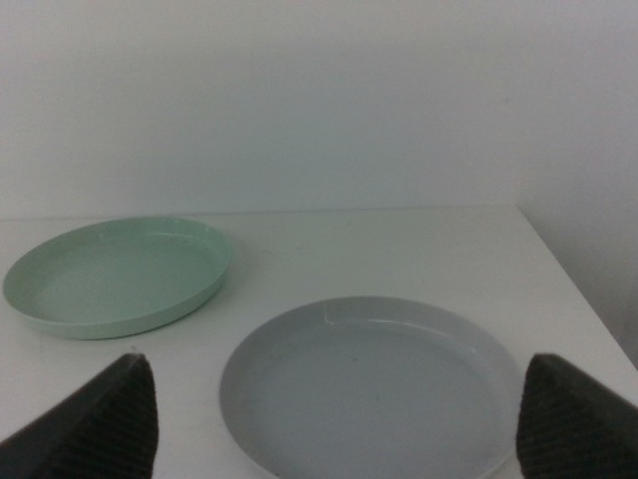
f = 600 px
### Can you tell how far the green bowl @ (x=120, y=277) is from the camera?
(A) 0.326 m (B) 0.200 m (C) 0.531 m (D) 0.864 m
C

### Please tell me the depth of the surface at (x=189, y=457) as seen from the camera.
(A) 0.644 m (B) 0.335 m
B

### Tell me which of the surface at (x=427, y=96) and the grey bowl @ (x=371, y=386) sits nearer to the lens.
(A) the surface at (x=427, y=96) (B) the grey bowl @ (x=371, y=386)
B

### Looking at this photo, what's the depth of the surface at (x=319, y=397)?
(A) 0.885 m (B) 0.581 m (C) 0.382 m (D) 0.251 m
C

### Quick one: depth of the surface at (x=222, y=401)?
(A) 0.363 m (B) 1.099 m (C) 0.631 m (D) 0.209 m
A

